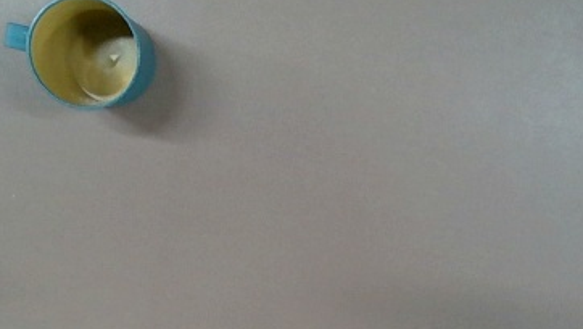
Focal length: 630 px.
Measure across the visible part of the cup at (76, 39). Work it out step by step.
Actual size ≈ 9.7 cm
Opposite edges: (45, 4), (131, 101)
Size in pixels = sqrt((131 - 45)^2 + (101 - 4)^2) = 130 px
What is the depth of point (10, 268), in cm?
58.3
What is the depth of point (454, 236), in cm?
56.2
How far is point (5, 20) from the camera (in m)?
0.534
